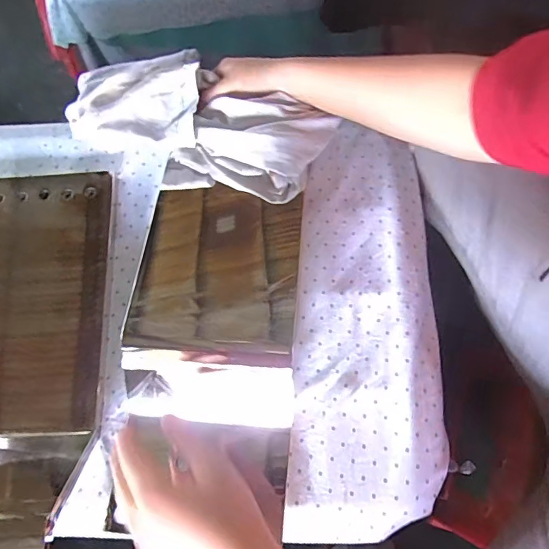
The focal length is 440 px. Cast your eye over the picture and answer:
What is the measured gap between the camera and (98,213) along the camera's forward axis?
18.70 inches

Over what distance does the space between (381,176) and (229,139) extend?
16.3cm

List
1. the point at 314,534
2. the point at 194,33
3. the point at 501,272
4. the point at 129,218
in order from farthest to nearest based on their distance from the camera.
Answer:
the point at 194,33 → the point at 129,218 → the point at 501,272 → the point at 314,534

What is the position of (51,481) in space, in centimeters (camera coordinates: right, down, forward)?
(-19.7, 18.2, 39.2)

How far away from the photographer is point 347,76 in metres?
0.399

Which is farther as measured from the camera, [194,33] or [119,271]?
[194,33]

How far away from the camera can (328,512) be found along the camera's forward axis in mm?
376

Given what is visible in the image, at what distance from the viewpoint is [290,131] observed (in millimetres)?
425

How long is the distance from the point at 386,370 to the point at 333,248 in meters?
0.129

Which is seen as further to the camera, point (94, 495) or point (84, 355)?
point (84, 355)

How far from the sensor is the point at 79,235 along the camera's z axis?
464mm

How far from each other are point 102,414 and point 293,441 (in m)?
0.184

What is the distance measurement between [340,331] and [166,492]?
21.5 centimetres

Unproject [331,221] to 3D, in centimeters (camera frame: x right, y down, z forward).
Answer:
(5.9, -5.5, 45.2)

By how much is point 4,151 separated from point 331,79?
38.1 centimetres

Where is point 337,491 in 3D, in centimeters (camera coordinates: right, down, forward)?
(5.4, 18.5, 38.0)

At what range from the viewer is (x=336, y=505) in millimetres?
376

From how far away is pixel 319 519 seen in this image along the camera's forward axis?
37.6cm

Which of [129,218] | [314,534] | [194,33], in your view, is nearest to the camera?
[314,534]

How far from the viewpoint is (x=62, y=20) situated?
0.714 meters

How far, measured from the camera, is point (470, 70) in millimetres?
341

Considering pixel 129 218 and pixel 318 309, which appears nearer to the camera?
pixel 318 309

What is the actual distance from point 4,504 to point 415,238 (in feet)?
1.427
